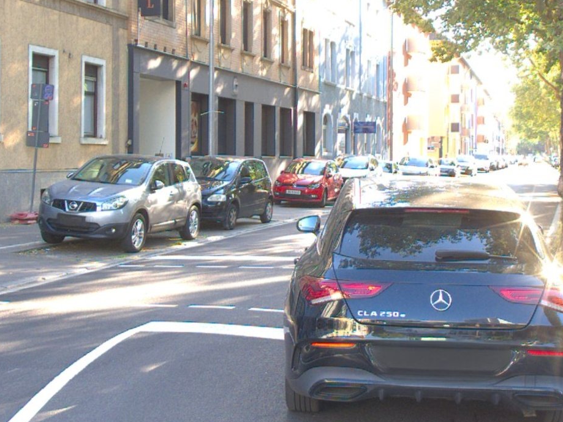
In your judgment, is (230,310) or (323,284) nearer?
(323,284)

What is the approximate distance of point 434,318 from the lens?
16.8ft

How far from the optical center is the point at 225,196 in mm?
21812

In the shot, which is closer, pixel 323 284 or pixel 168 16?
pixel 323 284

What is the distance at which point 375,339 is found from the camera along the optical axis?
16.9 ft

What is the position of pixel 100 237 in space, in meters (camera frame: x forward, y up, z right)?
(16.69, -0.43, -3.05)

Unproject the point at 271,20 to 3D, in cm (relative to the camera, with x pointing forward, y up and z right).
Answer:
(4000, 739, -41)

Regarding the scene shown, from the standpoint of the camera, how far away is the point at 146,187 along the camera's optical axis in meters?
17.6

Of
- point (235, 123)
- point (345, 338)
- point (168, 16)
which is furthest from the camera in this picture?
point (235, 123)

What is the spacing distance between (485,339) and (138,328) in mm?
4842

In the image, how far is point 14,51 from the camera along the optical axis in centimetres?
2165

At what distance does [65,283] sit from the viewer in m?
13.4

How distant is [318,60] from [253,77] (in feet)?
34.0

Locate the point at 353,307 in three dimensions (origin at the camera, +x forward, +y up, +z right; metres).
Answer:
(5.13, -0.47, 0.37)

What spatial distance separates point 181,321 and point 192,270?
4753 mm

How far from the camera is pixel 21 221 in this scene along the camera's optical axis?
846 inches

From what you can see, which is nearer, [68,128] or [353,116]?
[68,128]

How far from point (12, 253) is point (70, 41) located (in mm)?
9319

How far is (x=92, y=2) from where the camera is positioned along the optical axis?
84.7 feet

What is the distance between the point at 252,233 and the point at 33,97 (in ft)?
18.6

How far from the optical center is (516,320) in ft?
16.8

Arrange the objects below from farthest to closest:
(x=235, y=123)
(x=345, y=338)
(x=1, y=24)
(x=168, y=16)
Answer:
(x=235, y=123) > (x=168, y=16) > (x=1, y=24) > (x=345, y=338)

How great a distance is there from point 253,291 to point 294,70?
32273mm
